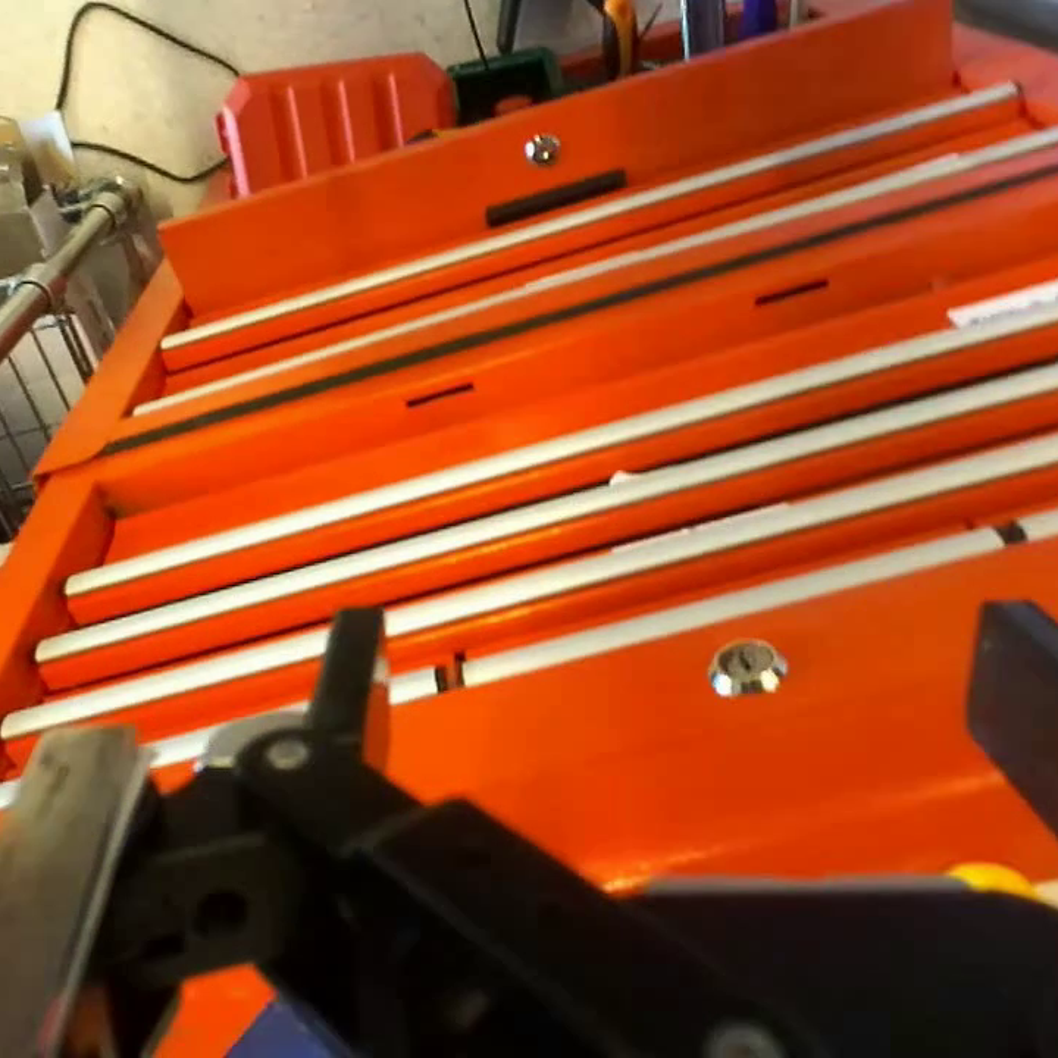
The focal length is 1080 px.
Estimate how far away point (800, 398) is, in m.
0.453
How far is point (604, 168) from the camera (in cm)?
73.2
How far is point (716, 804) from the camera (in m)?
0.274
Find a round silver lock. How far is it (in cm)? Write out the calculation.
Pixel: (748, 667)
Opposite edges: (708, 673), (787, 664)
Apparent size = √((787 − 708)² + (673 − 664)²) = 80 px
Real size ≈ 2.2 cm
Distance = focal length × real size / apparent size = 1080 × 2.2 / 80 = 29.7 cm
